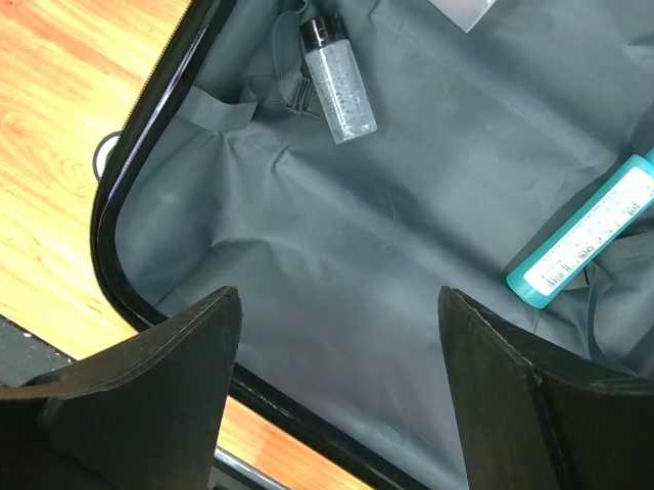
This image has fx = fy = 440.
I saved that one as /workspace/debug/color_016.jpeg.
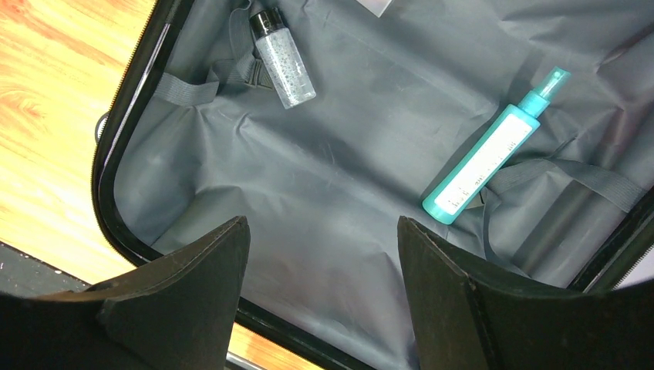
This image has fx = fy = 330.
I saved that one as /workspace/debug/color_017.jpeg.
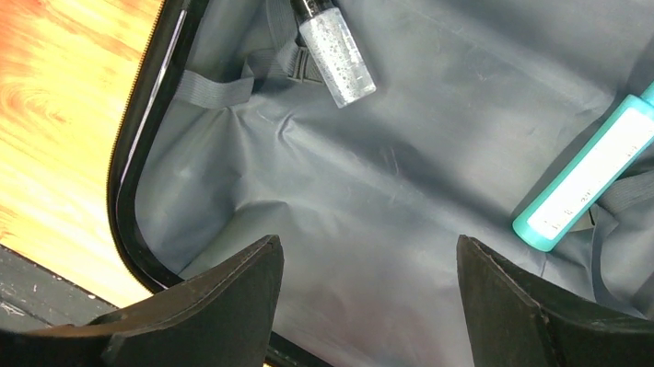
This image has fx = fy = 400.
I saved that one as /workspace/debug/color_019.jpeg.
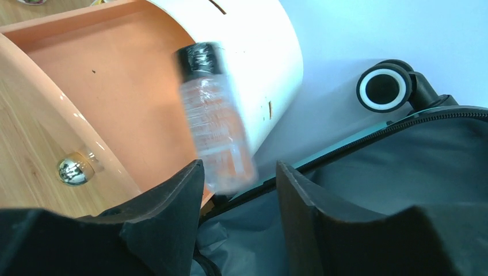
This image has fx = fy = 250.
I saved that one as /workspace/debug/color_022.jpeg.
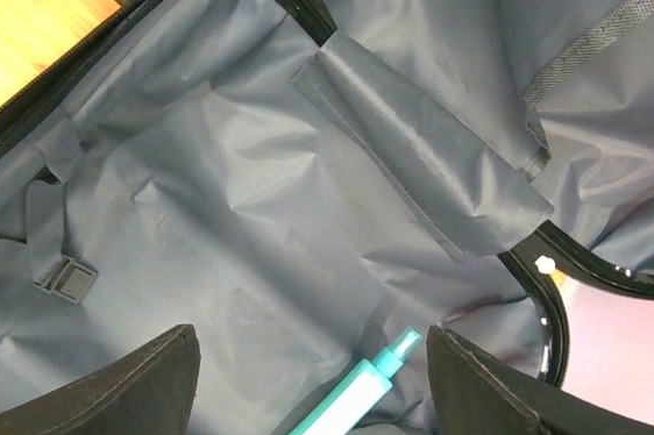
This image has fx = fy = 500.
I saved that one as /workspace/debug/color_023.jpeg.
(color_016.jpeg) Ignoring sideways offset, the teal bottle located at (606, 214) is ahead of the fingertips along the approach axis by 136 mm.
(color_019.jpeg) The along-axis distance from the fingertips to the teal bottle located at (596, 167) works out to 120 mm.
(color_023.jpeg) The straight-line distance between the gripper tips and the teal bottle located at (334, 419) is 268 mm.
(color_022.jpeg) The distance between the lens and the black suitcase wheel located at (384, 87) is 268 mm.
